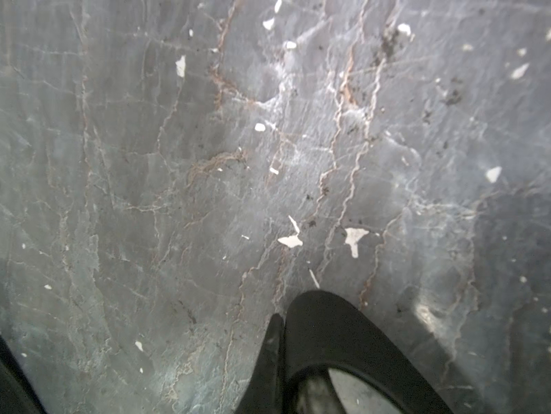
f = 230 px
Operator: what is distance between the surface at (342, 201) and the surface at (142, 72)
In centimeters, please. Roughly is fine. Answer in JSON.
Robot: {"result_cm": 9}
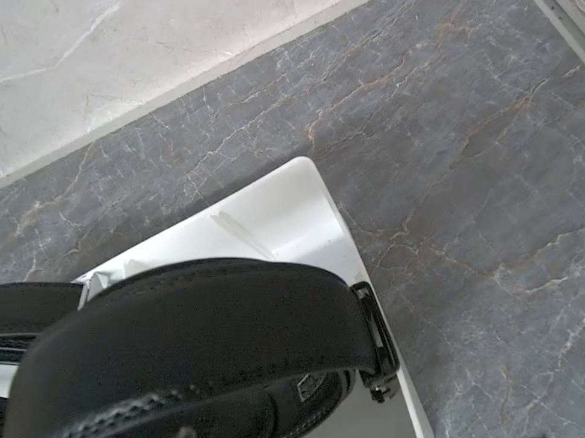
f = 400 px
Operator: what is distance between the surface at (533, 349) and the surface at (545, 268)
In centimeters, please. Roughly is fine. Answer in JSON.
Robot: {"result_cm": 5}
